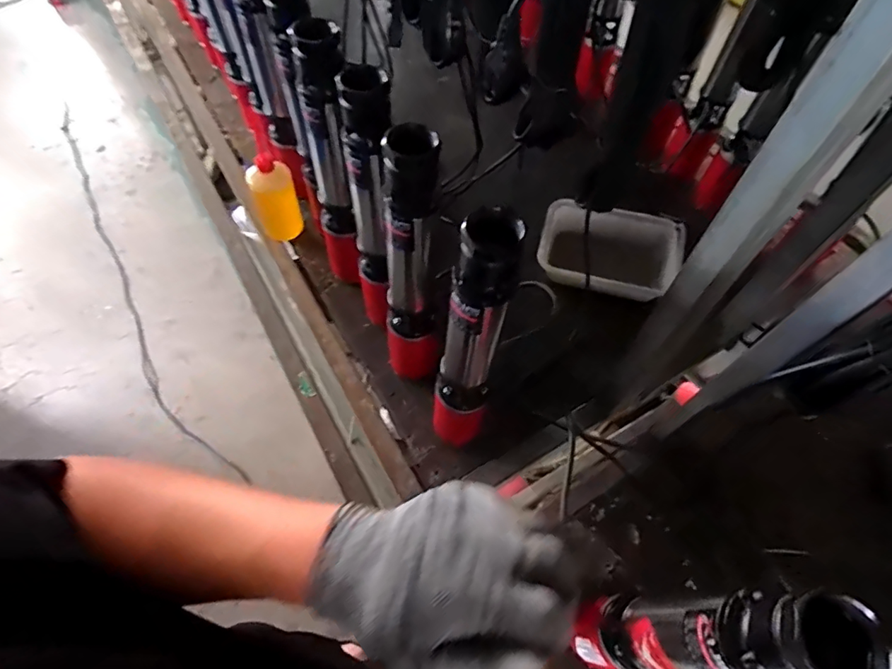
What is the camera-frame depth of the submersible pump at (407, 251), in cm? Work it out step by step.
Edges: (410, 122), (410, 379)
Real size across the line of sight ≈ 33.3 cm
Apparent size = 379 - 122 = 257 px
Focal length ≈ 490 px
Distance = focal length · real size / apparent size = 490 · 33.3 / 257 = 63.5 cm
